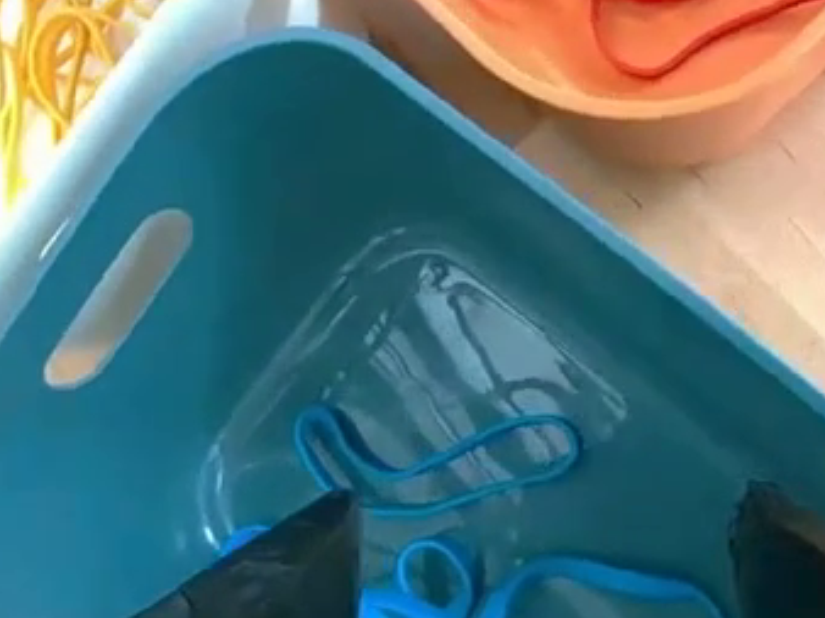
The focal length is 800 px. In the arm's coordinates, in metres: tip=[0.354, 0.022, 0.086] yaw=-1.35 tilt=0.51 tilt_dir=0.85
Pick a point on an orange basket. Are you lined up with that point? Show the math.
Orange basket: at (679, 118)
Spot straight below the gripper: (644, 476)
Offset right in the picture ~ 0.016 m
Offset up in the picture ~ 0.061 m
Picture right, in the arm's axes = (cos(yaw), sin(yaw)) = (cos(-1.35), sin(-1.35)) = (0.219, -0.976)
Picture up, in the arm's axes = (-sin(yaw), cos(yaw)) = (0.976, 0.219)
Move = offset right * picture right + offset up * picture up = 0.016 * (0.219, -0.976) + 0.061 * (0.976, 0.219) = (0.063, -0.002) m
New position = tip + move = (0.354, 0.022) + (0.063, -0.002) = (0.417, 0.020) m
Distance to move = sqrt(0.063**2 + (-0.002)**2) = 0.063 m
Lined up (within 0.02 m)? 0.063 >= 0.02, so no
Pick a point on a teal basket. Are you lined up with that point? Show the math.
Teal basket: at (403, 287)
Spot straight below the gripper: (644, 476)
Offset right in the picture ~ -0.063 m
Offset up in the picture ~ 0.050 m
Picture right, in the arm's axes = (cos(yaw), sin(yaw)) = (cos(-1.35), sin(-1.35)) = (0.219, -0.976)
Picture up, in the arm's axes = (-sin(yaw), cos(yaw)) = (0.976, 0.219)
Move = offset right * picture right + offset up * picture up = -0.063 * (0.219, -0.976) + 0.050 * (0.976, 0.219) = (0.035, 0.072) m
New position = tip + move = (0.354, 0.022) + (0.035, 0.072) = (0.389, 0.094) m
Distance to move = sqrt(0.035**2 + 0.072**2) = 0.080 m
Lined up (within 0.02 m)? 0.080 >= 0.02, so no
